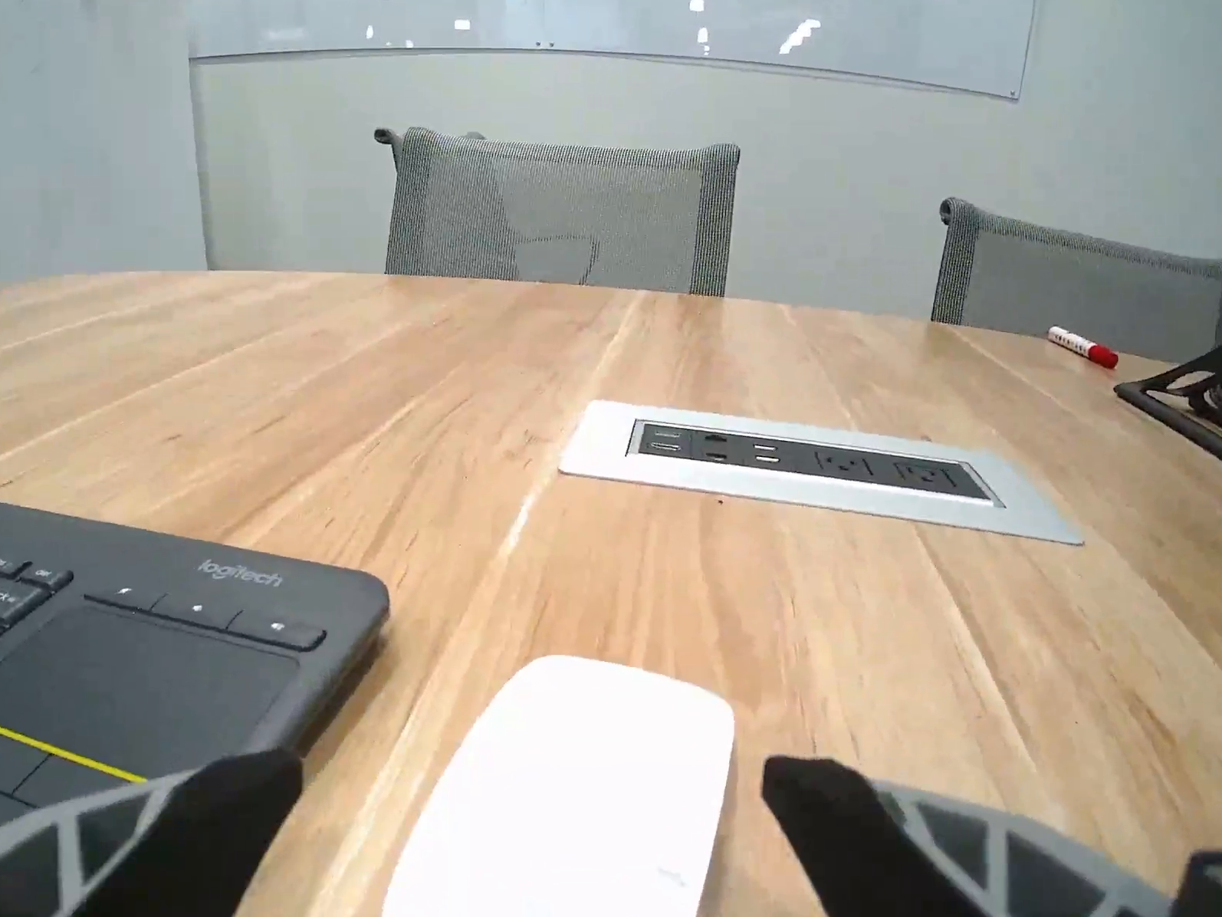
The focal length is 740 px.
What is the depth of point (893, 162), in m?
2.175
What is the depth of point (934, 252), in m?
2.256
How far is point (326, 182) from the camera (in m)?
2.620
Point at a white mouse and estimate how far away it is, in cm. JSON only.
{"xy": [543, 895], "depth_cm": 13.6}
